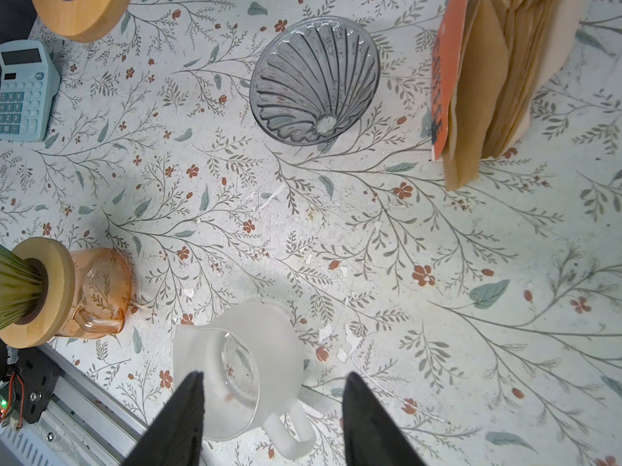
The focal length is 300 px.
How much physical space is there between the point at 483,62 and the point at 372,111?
0.118 m

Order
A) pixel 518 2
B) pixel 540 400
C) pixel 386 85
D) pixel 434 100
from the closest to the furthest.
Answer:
pixel 518 2 → pixel 540 400 → pixel 434 100 → pixel 386 85

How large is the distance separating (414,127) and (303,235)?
0.149m

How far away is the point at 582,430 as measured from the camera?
0.817 ft

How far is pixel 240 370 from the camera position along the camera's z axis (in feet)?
1.005

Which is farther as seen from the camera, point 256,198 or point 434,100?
point 256,198

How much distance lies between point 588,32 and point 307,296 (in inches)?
13.05

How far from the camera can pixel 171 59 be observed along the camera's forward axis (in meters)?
0.388

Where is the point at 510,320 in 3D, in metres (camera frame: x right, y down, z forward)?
(0.159, 0.066, 0.267)

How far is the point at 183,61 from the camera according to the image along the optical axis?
0.383 metres

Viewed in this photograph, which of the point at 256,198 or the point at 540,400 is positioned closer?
the point at 540,400

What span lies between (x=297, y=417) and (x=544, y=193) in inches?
10.79

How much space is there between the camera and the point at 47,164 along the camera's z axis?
414 millimetres

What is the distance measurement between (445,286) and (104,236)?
408mm

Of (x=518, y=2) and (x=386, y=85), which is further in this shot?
(x=386, y=85)

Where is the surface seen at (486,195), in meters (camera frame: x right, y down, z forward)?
(0.152, -0.032, 0.283)

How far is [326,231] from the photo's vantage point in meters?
0.309

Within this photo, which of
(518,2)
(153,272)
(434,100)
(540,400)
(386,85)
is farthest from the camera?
(153,272)

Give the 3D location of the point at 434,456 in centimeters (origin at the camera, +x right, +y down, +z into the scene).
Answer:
(9.8, 17.0, 26.4)

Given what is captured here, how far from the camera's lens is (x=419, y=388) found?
27.3cm

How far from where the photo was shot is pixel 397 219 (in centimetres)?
29.6

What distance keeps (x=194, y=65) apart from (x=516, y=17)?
0.347 meters

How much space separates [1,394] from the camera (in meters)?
0.360
